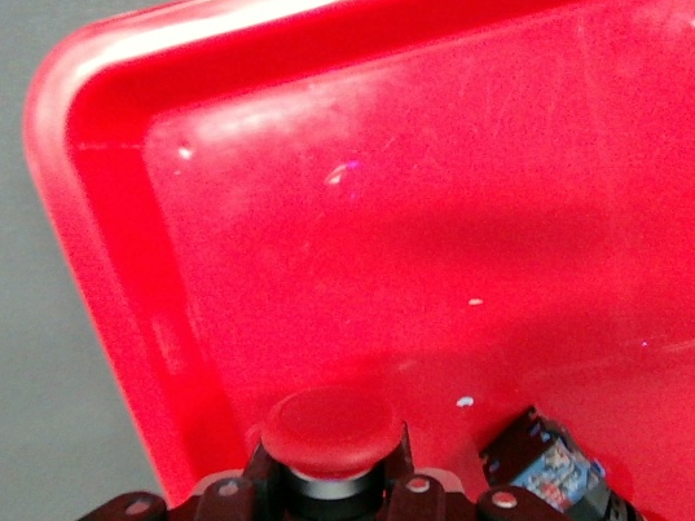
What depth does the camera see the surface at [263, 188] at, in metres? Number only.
0.187

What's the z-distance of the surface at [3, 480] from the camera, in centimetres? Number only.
22.4

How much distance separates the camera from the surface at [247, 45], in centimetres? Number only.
15.3

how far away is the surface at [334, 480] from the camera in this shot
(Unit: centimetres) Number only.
12.1

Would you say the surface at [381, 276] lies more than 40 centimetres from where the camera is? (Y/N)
N.

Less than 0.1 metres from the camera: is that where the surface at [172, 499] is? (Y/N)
N.

